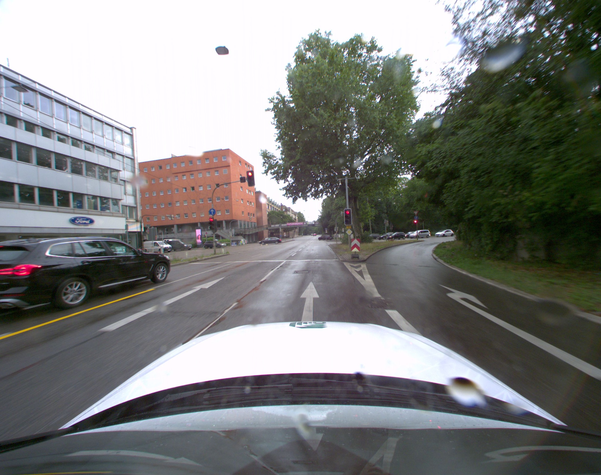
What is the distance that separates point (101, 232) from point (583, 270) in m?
36.2

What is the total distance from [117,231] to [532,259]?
119 ft

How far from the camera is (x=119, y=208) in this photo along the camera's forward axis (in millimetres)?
27226

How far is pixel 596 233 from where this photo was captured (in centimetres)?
786

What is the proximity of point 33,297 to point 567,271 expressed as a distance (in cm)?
1440

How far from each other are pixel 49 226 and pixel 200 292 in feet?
81.7

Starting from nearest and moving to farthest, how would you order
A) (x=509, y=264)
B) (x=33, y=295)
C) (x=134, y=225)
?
(x=33, y=295), (x=509, y=264), (x=134, y=225)

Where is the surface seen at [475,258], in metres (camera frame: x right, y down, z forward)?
(9.00, 1.16, 11.87)

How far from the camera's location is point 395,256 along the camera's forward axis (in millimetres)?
15793

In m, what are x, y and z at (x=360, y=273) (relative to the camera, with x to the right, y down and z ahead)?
(2.28, 1.50, 9.18)

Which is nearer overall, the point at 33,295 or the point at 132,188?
the point at 33,295

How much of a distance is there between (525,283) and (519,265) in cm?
352

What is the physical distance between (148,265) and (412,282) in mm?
8857

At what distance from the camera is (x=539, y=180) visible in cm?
583

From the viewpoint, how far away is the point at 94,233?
24.2 metres

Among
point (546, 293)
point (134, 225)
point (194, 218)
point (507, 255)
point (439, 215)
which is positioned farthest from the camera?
point (194, 218)

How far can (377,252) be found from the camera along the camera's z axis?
59.6 ft

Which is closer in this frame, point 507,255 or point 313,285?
point 313,285

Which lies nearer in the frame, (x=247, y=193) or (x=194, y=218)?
(x=194, y=218)

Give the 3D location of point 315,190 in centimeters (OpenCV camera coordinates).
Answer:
(175, -704, 3537)

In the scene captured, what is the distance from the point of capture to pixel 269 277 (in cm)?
847

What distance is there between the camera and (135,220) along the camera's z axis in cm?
3299

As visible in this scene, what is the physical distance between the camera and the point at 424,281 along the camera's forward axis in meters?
7.59
